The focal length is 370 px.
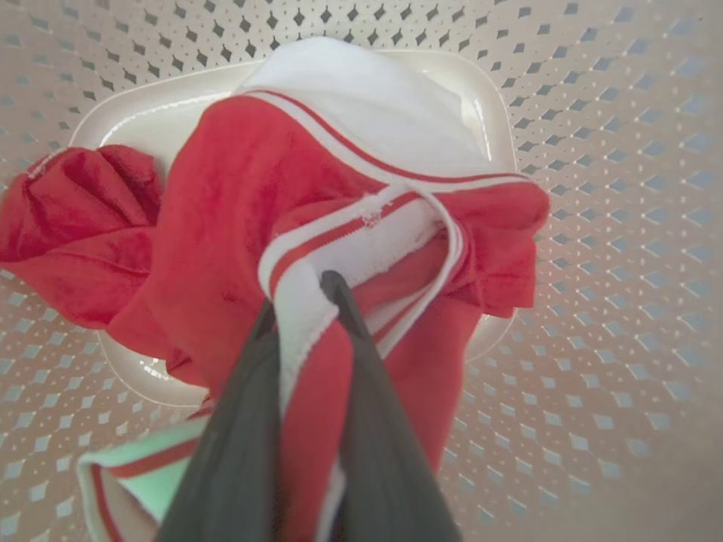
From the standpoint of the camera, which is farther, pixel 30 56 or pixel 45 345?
pixel 45 345

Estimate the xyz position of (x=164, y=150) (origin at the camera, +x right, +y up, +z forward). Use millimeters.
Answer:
(-116, 71, 204)

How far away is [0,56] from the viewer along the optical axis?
121 mm

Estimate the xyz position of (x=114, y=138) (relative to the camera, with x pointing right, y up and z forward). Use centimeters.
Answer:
(-14.2, 7.7, 19.6)

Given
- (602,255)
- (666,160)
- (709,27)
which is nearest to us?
(709,27)

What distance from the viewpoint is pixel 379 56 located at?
19.1cm

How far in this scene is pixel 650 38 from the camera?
142 millimetres

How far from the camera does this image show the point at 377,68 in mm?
190

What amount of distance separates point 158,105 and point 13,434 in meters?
0.178

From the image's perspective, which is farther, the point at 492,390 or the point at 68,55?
the point at 492,390

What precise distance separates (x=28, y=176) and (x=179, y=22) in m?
0.099

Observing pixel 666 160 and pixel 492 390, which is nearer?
pixel 666 160

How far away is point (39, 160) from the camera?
158 millimetres

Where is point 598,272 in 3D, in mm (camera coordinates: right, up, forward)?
(115, -1, 194)

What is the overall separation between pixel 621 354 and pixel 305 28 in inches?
8.33

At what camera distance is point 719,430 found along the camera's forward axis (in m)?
0.140

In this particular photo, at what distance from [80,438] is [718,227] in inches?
11.17

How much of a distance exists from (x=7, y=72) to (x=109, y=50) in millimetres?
42

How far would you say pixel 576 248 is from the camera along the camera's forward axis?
20.4 cm

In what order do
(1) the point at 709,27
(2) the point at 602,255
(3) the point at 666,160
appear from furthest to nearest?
(2) the point at 602,255
(3) the point at 666,160
(1) the point at 709,27

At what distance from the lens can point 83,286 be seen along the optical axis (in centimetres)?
16.4

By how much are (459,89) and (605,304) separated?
0.452ft

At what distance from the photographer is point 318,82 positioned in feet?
0.604
